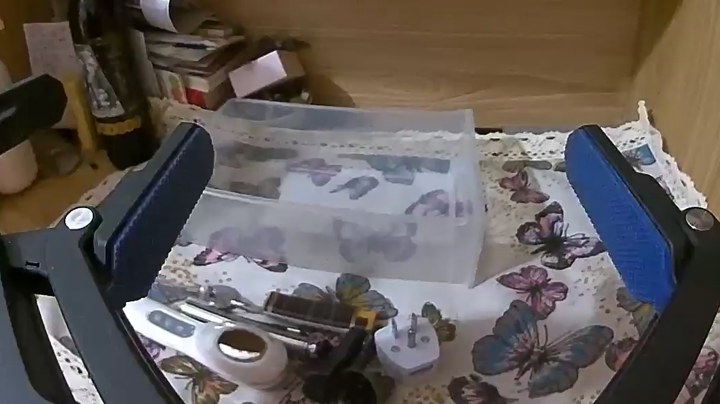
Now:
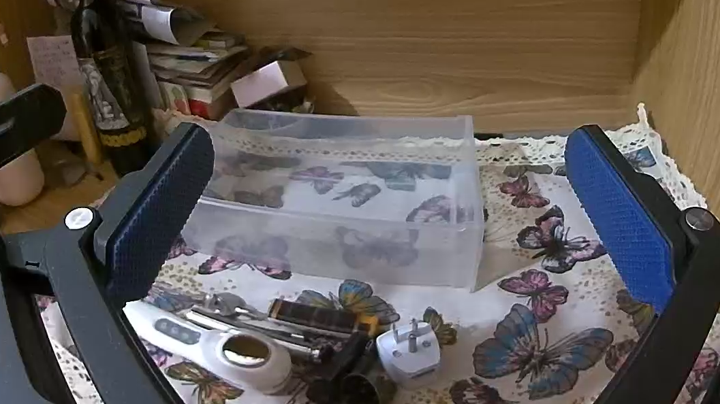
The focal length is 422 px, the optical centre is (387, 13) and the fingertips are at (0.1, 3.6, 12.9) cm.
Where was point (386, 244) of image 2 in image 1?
[384, 238]
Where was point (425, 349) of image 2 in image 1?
[424, 344]
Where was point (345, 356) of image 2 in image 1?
[341, 351]
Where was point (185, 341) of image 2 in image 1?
[179, 333]
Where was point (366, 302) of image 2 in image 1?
[364, 296]
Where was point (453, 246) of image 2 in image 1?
[451, 241]
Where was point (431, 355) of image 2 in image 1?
[430, 351]
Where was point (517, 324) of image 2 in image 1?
[516, 321]
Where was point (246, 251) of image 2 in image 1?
[241, 243]
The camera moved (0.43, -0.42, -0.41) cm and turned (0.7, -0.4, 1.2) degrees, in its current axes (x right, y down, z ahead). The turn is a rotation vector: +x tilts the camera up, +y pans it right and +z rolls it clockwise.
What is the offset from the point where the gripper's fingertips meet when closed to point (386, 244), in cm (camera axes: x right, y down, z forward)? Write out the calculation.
Match in image 1: (384, 238)
Lens distortion: too large to triangulate
Depth ≈ 26.8 cm
Right of the camera ≈ -0.1 cm
Down from the camera ≈ 16.4 cm
Offset = (right, down, depth) − fingertips = (-0.1, 16.4, 26.8) − (0.1, 3.6, 12.9) = (-0.2, 12.8, 13.9) cm
If I closed now, would that point be between the fingertips? no
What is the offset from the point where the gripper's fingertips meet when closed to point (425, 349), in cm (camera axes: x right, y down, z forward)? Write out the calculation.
Match in image 1: (424, 344)
Lens distortion: too large to triangulate
Depth ≈ 19.7 cm
Right of the camera ≈ 2.3 cm
Down from the camera ≈ 20.6 cm
Offset = (right, down, depth) − fingertips = (2.3, 20.6, 19.7) − (0.1, 3.6, 12.9) = (2.2, 17.0, 6.8) cm
If I closed now, would that point be between the fingertips? no
